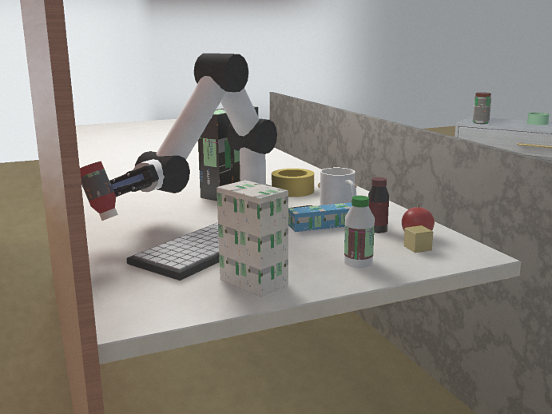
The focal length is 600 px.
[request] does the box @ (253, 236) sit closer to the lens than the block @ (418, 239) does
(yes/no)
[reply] yes
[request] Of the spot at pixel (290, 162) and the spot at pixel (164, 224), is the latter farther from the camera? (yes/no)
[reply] no
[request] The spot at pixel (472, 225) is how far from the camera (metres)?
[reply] ~1.66 metres
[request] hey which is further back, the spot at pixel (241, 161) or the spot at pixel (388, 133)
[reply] the spot at pixel (388, 133)
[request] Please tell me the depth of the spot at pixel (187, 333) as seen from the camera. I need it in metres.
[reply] ~0.85 metres
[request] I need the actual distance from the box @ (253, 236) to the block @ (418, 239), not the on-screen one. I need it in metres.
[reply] ~0.35 metres
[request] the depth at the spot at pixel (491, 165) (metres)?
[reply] ~1.56 metres
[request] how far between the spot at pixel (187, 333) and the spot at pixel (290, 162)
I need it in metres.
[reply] ~1.08 metres
